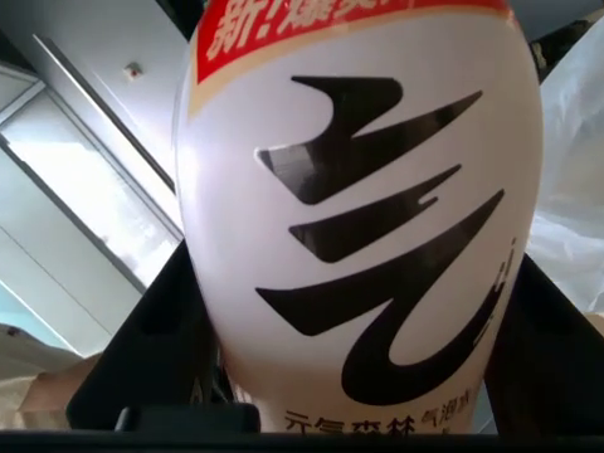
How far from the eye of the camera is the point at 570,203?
0.320 meters

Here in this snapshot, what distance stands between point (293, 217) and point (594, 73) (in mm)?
426

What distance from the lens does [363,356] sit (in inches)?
2.81

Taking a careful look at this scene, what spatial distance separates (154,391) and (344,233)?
0.135 ft

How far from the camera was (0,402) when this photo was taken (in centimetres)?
93.5

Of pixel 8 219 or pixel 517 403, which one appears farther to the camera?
pixel 8 219

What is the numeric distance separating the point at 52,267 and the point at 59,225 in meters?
0.229

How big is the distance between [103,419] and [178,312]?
0.027 meters

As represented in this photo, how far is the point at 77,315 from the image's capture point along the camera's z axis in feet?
7.591

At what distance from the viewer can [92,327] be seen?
91.96 inches

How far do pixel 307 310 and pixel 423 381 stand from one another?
27mm

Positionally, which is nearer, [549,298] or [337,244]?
[337,244]

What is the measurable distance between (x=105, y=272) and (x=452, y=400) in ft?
8.425

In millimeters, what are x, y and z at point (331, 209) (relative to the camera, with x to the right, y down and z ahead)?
(5, -3, 63)

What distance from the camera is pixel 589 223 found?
29.2 cm

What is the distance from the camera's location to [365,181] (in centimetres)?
6.2

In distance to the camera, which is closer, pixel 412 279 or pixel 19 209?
pixel 412 279

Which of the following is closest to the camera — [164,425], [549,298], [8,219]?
[164,425]

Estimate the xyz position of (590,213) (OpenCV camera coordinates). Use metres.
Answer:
(0.220, -0.010, 0.306)

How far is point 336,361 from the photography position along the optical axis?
0.072 metres

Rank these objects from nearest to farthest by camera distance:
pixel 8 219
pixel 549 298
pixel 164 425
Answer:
pixel 164 425 < pixel 549 298 < pixel 8 219

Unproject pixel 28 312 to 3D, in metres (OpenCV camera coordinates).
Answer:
(-1.494, 0.472, 2.290)

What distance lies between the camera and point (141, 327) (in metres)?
0.083
